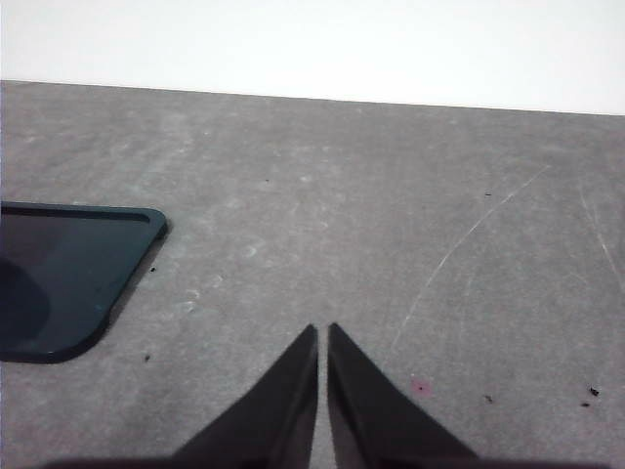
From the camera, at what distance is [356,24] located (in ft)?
2.02

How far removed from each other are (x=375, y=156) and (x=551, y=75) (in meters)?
0.32

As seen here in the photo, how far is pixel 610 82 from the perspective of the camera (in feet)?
2.07

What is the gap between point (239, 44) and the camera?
641 mm

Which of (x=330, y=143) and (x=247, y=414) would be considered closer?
(x=247, y=414)

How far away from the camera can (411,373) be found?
0.838ft

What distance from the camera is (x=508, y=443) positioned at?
222mm

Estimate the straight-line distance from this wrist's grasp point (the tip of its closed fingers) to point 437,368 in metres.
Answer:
0.16

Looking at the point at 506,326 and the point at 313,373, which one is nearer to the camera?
the point at 313,373

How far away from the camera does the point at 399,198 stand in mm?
430

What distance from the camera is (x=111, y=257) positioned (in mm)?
330

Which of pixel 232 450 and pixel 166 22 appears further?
pixel 166 22

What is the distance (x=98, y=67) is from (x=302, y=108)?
12.68 inches

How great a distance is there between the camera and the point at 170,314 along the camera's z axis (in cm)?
28.9

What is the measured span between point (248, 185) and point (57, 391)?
25.4 centimetres

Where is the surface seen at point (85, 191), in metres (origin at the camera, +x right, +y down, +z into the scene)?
(-0.222, -0.040, 0.418)

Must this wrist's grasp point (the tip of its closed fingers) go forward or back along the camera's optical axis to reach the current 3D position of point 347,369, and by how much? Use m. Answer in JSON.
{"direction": "back", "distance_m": 0.029}

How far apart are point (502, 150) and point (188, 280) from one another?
0.41 meters

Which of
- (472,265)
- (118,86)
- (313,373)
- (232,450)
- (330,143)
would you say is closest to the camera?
(232,450)

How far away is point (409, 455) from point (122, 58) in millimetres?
737

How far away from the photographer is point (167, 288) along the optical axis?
0.31m

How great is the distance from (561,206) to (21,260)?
46.6 cm

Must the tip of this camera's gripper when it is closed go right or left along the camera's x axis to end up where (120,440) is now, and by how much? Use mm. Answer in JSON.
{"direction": "left", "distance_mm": 99}

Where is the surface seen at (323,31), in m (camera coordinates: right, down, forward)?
(0.005, -0.284, 0.623)

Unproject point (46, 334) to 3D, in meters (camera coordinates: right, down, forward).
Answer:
(-0.164, 0.061, 0.265)

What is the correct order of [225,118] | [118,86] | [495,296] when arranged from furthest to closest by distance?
[118,86] → [225,118] → [495,296]

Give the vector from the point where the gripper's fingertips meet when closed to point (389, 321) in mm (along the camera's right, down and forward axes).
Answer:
(44, 29, 167)
